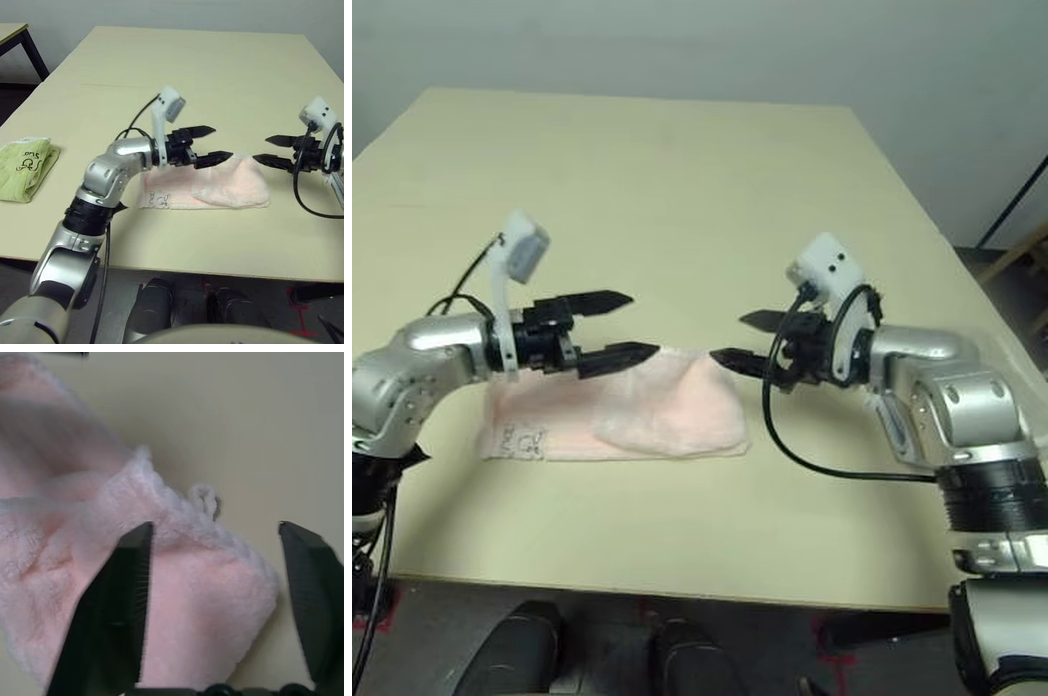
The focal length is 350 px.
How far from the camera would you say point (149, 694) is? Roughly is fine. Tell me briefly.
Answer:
Point (149, 694) appears at a camera distance of 7 cm.
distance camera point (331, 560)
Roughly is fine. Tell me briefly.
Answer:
The estimated depth of point (331, 560) from the camera is 10 cm.
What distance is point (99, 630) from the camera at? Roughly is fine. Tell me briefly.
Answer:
In camera coordinates, point (99, 630) has a depth of 8 cm.
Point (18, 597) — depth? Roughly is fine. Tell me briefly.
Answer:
From the viewpoint of this photo, point (18, 597) is 19 cm away.
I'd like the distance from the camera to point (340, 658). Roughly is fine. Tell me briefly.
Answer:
The z-distance from the camera to point (340, 658) is 8 cm.
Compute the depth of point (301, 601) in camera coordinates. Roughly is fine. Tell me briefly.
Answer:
From the viewpoint of this photo, point (301, 601) is 10 cm away.
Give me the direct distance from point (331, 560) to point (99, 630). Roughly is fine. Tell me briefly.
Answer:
The vector from point (331, 560) to point (99, 630) has a length of 6 cm.
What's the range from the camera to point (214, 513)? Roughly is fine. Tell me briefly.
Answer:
Point (214, 513) is at a depth of 22 cm.
